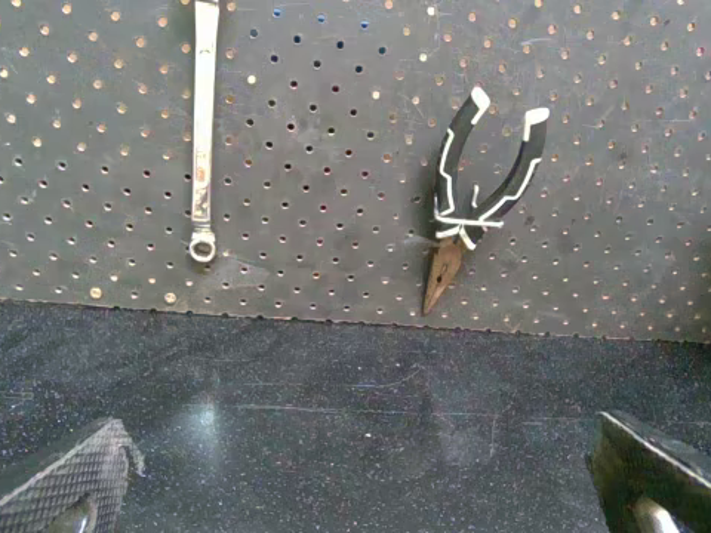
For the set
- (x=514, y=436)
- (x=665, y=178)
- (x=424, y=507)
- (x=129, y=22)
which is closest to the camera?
(x=424, y=507)

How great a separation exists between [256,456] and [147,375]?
9.3 cm

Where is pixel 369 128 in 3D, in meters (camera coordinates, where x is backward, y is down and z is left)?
(-0.311, -0.090, -0.009)

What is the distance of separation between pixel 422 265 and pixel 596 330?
16.5 centimetres

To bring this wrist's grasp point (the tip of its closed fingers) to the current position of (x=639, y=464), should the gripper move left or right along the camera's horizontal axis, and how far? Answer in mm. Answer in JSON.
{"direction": "right", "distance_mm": 49}

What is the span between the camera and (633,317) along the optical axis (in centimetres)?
39.8

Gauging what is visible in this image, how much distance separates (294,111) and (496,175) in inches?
5.69

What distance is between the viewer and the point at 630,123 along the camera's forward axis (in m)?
0.327

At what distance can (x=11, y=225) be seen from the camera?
0.314 m

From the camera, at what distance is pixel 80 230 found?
12.62 inches

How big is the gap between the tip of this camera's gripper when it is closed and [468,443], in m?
0.217

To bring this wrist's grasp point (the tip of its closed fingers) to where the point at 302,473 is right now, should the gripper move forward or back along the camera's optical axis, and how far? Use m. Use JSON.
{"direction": "forward", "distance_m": 0.159}

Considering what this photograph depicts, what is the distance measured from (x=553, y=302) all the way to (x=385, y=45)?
0.769 ft

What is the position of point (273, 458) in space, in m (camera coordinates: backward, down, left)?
(-0.261, 0.105, 0.045)

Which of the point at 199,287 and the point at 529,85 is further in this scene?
the point at 199,287

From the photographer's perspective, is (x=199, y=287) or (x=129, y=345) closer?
(x=129, y=345)

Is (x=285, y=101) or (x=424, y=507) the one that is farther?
(x=285, y=101)

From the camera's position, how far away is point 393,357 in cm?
34.6

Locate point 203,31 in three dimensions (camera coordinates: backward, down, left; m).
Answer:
(-0.270, -0.133, 0.086)

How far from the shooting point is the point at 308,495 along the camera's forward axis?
0.245 meters

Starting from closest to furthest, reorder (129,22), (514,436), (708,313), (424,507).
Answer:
(424,507) → (129,22) → (514,436) → (708,313)

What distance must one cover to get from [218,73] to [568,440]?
0.314 meters

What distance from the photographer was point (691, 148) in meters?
0.337

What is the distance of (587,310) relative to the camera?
1.283 ft

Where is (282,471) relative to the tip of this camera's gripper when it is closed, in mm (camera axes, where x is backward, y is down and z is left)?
(-158, 73, 38)

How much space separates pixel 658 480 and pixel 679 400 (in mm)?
341

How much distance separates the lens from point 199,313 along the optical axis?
356mm
